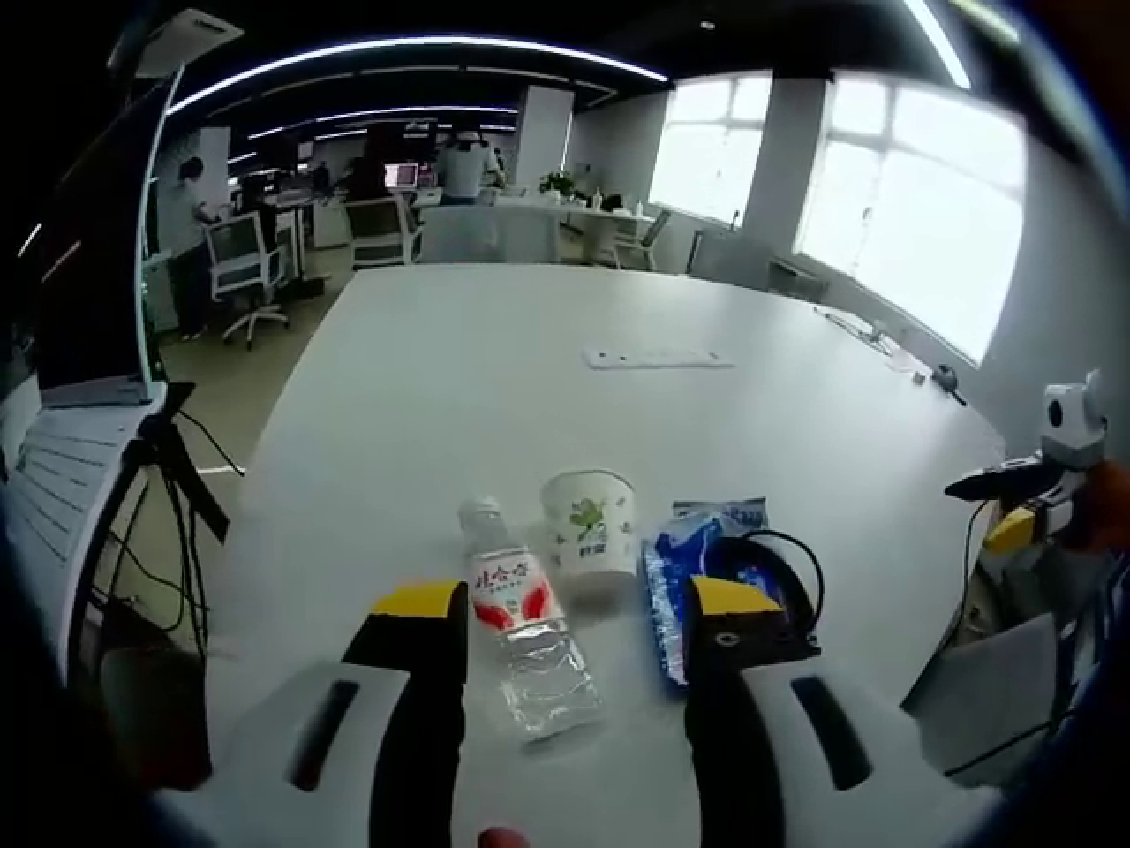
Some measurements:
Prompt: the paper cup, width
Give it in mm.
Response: 65 millimetres

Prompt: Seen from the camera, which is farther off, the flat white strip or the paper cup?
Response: the flat white strip

